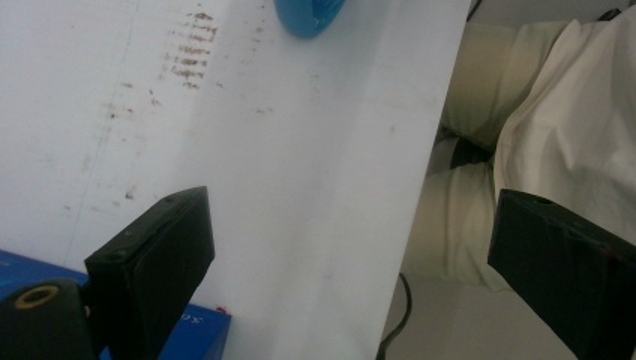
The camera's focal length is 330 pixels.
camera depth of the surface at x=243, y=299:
30.3cm.
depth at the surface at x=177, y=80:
30.9cm.
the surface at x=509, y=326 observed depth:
88.2cm.
